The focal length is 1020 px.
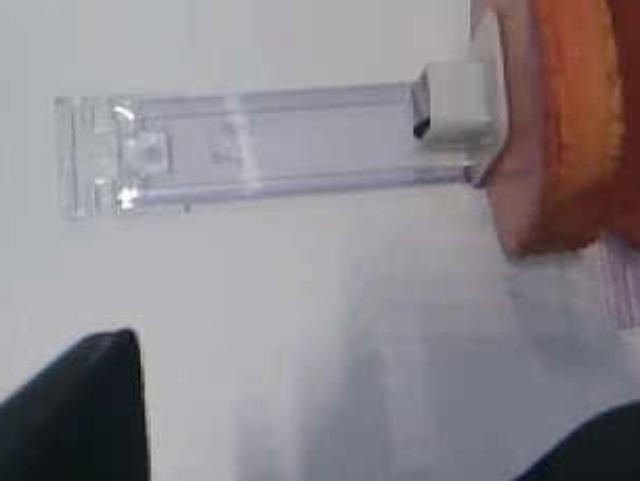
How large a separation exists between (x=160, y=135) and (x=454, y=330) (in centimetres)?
10.9

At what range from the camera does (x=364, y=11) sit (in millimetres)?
330

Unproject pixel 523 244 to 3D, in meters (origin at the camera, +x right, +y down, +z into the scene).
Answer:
(0.053, 0.001, 0.266)

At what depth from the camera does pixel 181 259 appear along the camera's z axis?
12.51 inches

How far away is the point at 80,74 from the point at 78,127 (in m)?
0.017

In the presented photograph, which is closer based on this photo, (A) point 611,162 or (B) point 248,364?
(A) point 611,162

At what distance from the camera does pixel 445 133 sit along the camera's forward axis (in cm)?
28.7

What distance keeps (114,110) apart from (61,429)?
236 mm

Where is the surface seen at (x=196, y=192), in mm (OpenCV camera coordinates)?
(-38, -15, 321)

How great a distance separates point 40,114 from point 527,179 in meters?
0.158

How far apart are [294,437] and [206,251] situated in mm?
61

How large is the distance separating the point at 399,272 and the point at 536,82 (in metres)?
0.099

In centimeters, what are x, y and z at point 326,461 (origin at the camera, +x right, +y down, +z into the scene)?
(0.2, 6.4, 31.1)

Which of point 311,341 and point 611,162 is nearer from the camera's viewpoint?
point 611,162

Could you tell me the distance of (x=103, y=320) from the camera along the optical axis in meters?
0.315

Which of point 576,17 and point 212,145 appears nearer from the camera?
point 576,17

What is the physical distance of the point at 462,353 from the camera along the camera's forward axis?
0.315 m

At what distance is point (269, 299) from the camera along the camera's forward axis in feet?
1.039

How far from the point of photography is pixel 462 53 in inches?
12.94

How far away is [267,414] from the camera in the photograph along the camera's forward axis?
1.025ft

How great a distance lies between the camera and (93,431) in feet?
0.348
